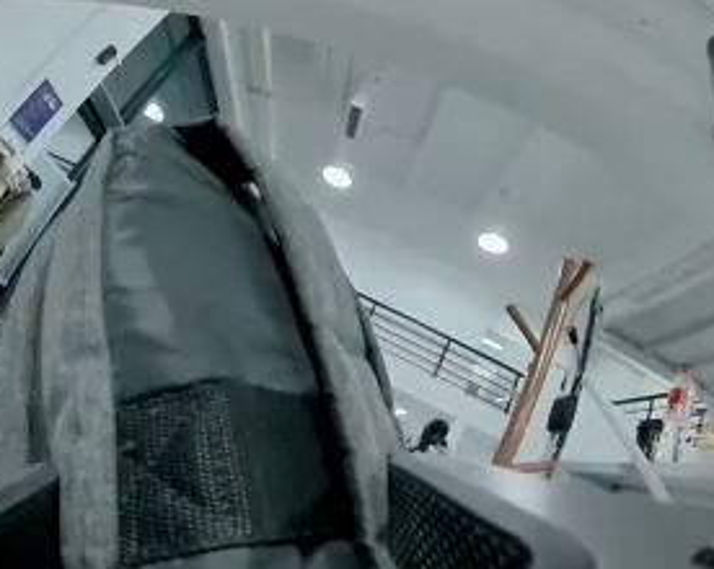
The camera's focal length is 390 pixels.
| distance pixel x=412, y=16 to pixel x=516, y=63 (m) | 0.42 |
| estimated depth of pixel x=516, y=63 (m) | 1.38 |
| true distance pixel x=510, y=89 to pixel x=45, y=146 (m) | 3.10 |
| pixel x=591, y=337 distance from lens (m) | 1.11 |
| pixel x=259, y=99 vs pixel x=45, y=146 farther | pixel x=259, y=99 |
| pixel x=448, y=42 depth (from camera) (m) | 1.39 |
